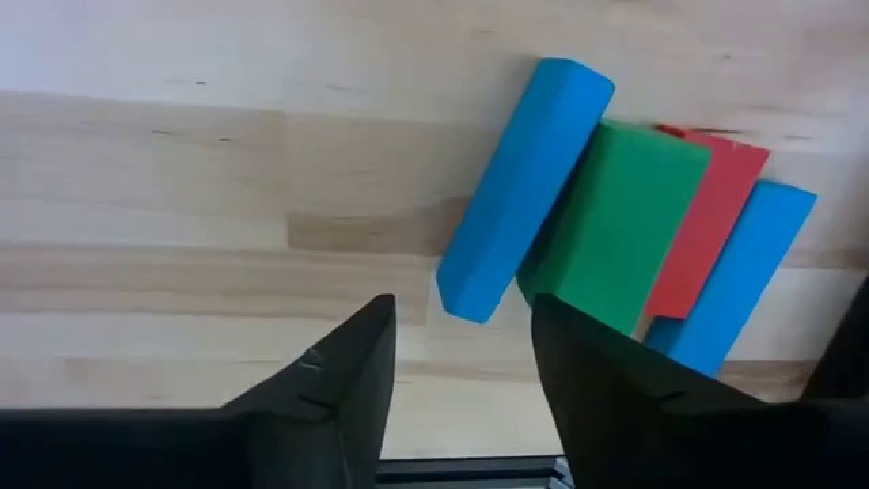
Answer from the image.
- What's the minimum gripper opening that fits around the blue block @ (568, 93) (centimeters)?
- 2 cm
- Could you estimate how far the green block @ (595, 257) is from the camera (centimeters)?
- 12 cm
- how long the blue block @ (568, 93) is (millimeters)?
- 77 mm
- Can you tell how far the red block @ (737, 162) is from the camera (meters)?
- 0.13 m
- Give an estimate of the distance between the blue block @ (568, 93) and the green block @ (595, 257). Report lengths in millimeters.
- 45 mm
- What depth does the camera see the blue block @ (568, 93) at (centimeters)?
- 11 cm
